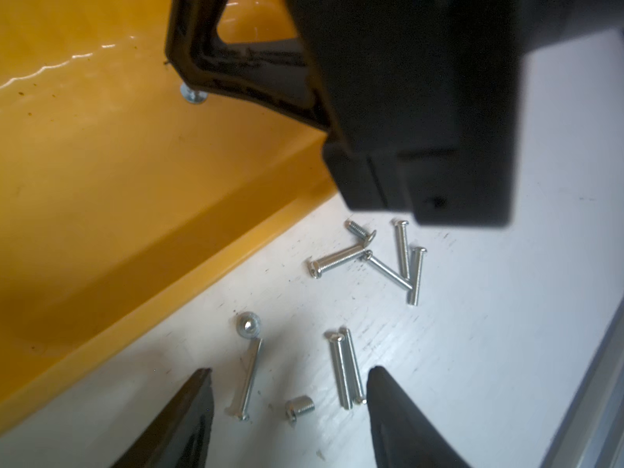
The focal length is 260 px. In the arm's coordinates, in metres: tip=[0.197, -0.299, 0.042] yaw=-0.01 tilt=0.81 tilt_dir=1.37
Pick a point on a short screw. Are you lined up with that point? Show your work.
Short screw: at (300, 408)
Going straight down, the gripper lands at: (279, 365)
Gap right in the picture ≈ 0.009 m
Gap up in the picture ≈ -0.018 m
Picture right, in the arm's axes = (cos(yaw), sin(yaw)) = (cos(-0.01), sin(-0.01)) = (1.000, -0.010)
Picture up, in the arm's axes = (-sin(yaw), cos(yaw)) = (0.010, 1.000)
Move = gap right × picture right + gap up × picture up = 0.009 × (1.000, -0.010) + (-0.018) × (0.010, 1.000) = (0.009, -0.018) m
Target = tip + move = (0.197, -0.299) + (0.009, -0.018) = (0.206, -0.317) m
Length of the move = √(0.009² + (-0.018)²) = 0.02012 m
Lined up (within 0.02 m)? 0.02012 ≥ 0.02, so no
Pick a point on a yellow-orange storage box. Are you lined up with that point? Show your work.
Yellow-orange storage box: at (44, 182)
Going straight down, the gripper lands at: (279, 365)
Gap right in the picture ≈ -0.118 m
Gap up in the picture ≈ 0.079 m
Picture right, in the arm's axes = (cos(yaw), sin(yaw)) = (cos(-0.01), sin(-0.01)) = (1.000, -0.010)
Picture up, in the arm's axes = (-sin(yaw), cos(yaw)) = (0.010, 1.000)
Move = gap right × picture right + gap up × picture up = -0.118 × (1.000, -0.010) + 0.079 × (0.010, 1.000) = (-0.117, 0.080) m
Target = tip + move = (0.197, -0.299) + (-0.117, 0.080) = (0.080, -0.219) m
Length of the move = √((-0.117)² + 0.080²) = 0.142 m
Lined up (within 0.02 m)? 0.142 ≥ 0.02, so no
